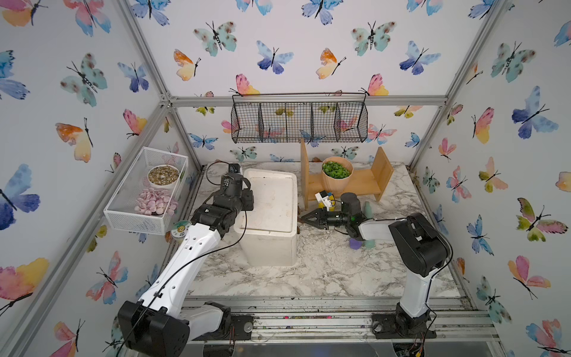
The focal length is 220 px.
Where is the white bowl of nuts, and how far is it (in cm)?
(161, 176), 73.6 cm
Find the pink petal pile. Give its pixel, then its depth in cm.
(150, 200), 63.6 cm
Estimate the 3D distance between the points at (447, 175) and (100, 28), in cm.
134.2
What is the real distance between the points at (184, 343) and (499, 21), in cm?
125.2
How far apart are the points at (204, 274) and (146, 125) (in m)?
0.603
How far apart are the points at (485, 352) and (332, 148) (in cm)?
97.7
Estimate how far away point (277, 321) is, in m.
0.768
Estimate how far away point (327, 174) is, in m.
0.929
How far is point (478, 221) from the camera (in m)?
0.818
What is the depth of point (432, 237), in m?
0.536
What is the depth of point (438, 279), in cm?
85.2
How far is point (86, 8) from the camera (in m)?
0.617
